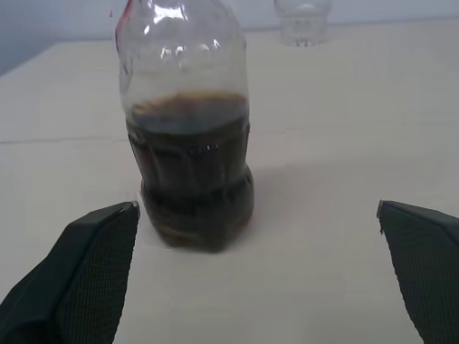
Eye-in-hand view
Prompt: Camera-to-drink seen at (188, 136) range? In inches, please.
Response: 6.6in.

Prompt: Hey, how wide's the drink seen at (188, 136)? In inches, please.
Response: 2.2in.

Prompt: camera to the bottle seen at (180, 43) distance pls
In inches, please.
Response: 6.2in.

